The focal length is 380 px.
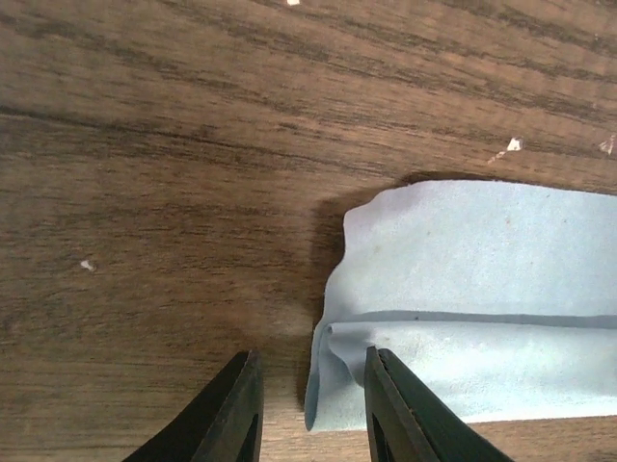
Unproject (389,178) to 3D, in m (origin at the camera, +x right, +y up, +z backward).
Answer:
(0.020, 0.014, -0.095)

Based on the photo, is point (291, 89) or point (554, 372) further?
point (554, 372)

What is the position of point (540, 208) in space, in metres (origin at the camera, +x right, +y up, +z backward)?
(0.066, 0.008, -0.108)

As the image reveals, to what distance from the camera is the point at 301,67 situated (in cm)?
8.4

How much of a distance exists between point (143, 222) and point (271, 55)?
0.046 m

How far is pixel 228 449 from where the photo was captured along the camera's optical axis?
64mm

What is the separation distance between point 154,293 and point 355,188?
5.3 cm

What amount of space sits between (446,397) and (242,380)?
0.222 ft

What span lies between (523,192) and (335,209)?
55mm

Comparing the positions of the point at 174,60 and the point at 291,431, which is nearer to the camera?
the point at 174,60

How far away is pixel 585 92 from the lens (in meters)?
0.105

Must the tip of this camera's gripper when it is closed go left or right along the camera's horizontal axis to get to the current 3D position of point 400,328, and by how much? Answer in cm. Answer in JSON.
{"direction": "right", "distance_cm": 2.3}

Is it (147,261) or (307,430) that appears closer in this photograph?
(147,261)

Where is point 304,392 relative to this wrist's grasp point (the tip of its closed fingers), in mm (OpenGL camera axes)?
(-3, -8, -7)

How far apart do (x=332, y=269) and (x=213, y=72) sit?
53 mm

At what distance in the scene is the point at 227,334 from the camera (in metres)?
0.093

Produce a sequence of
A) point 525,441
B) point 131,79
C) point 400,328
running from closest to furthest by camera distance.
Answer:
point 131,79 < point 400,328 < point 525,441

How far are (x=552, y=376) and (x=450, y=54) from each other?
104 mm

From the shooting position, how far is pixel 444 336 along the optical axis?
4.19 inches

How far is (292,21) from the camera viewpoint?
0.266 ft

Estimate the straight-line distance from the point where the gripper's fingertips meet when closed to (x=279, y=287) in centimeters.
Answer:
2.3

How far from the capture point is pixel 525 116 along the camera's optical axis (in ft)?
0.333

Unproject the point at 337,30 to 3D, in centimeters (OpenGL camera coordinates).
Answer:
(0.6, 4.6, -8.4)

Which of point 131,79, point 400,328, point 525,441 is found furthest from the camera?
point 525,441

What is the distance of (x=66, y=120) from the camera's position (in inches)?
2.93

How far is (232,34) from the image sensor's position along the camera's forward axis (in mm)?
79

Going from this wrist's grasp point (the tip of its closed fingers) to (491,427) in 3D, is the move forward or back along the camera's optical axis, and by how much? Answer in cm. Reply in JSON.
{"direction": "forward", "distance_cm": 2.9}
